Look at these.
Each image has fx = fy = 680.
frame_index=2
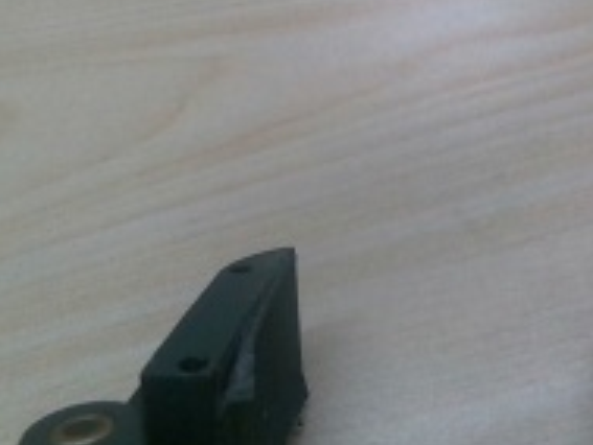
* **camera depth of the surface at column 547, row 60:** 14.7 cm
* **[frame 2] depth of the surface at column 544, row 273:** 11.8 cm
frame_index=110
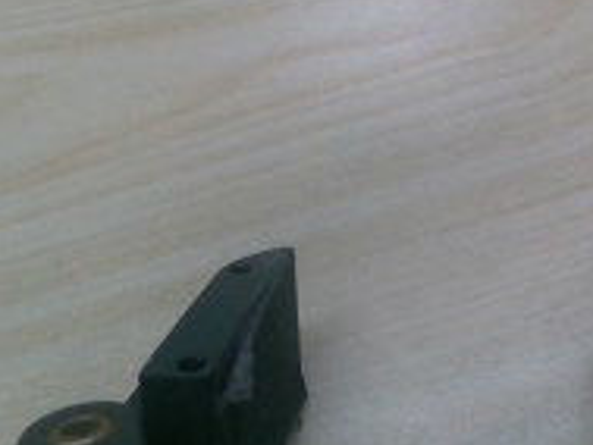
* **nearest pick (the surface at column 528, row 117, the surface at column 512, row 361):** the surface at column 512, row 361
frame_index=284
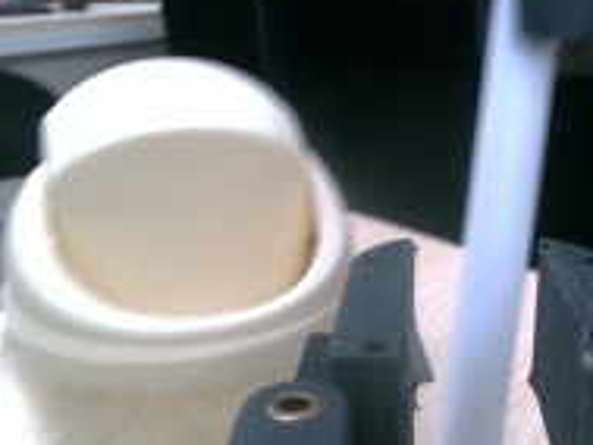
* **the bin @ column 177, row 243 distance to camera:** 25.7 cm
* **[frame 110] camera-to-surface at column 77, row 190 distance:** 13.8 cm
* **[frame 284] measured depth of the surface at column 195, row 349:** 22.7 cm
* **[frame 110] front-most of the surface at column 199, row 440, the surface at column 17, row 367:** the surface at column 199, row 440
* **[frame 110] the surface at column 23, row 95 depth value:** 15.4 cm
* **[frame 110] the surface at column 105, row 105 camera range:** 15.0 cm
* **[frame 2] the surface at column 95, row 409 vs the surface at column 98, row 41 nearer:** the surface at column 95, row 409
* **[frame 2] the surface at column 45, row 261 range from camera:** 13.3 cm
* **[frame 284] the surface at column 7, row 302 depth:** 25.5 cm
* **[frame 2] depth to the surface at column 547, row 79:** 14.4 cm
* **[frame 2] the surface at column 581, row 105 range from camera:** 13.9 cm
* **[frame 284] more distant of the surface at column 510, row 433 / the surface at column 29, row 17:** the surface at column 29, row 17
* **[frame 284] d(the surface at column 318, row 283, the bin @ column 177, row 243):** 5.3 cm
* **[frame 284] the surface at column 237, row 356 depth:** 23.0 cm
